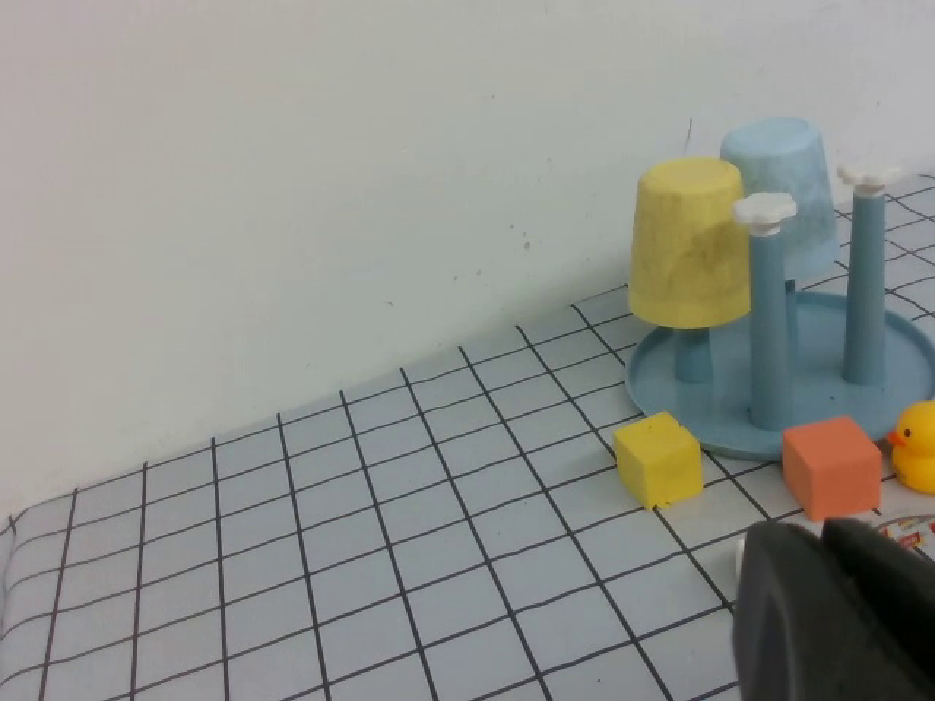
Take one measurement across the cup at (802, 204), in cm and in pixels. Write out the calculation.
Real size ≈ 9.8 cm
Endpoints: (757, 122), (833, 259)
Apparent size = √((833 − 757)² + (259 − 122)²) = 157 px
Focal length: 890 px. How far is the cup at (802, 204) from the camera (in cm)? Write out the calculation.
Distance from the camera = focal length × real size ÷ apparent size = 890 × 9.8 ÷ 157 = 55.6 cm
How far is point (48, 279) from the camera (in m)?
0.547
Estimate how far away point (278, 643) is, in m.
0.452
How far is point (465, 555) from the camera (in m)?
0.481
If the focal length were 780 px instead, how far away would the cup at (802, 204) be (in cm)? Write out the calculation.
Distance from the camera = focal length × real size ÷ apparent size = 780 × 9.8 ÷ 157 = 48.7 cm
